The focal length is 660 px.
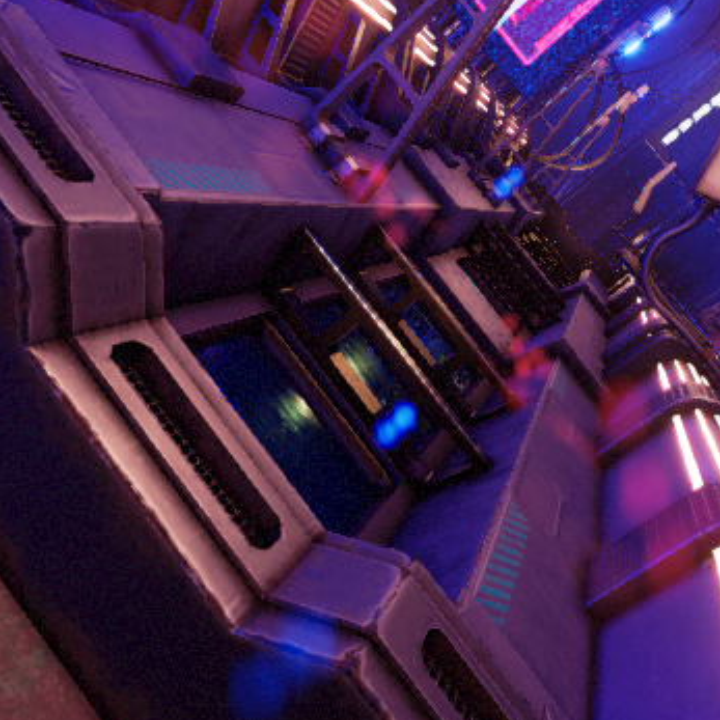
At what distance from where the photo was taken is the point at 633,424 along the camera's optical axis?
177 inches

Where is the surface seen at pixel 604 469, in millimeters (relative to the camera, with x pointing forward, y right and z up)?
(4471, 1699, -744)

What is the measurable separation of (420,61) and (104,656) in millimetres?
6881

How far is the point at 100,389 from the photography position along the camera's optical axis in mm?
1444

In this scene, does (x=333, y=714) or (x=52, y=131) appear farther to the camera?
(x=52, y=131)

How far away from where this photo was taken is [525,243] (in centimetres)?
1270

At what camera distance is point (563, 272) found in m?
15.0

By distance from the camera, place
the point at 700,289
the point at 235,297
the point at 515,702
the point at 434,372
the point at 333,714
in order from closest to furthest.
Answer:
the point at 333,714
the point at 515,702
the point at 235,297
the point at 434,372
the point at 700,289

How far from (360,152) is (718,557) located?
3592 mm

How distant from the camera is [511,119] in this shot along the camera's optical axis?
12.2 m

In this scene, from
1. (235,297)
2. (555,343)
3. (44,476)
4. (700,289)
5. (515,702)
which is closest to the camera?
(44,476)

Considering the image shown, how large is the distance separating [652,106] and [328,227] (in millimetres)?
41688

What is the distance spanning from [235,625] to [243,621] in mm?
22

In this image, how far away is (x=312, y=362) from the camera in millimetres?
3617

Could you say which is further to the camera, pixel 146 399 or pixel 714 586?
pixel 714 586

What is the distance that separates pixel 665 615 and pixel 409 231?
3.65 meters

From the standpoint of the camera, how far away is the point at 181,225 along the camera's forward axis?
258 centimetres

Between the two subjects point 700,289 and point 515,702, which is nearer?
point 515,702

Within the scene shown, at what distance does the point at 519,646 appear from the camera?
2.31 meters

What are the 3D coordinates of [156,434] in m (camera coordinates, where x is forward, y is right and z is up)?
(1.45, -0.40, -0.14)

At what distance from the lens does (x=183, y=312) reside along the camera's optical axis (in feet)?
9.97

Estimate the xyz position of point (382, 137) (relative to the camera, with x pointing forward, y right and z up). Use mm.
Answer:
(5768, 221, 1995)

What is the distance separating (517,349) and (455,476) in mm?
3088
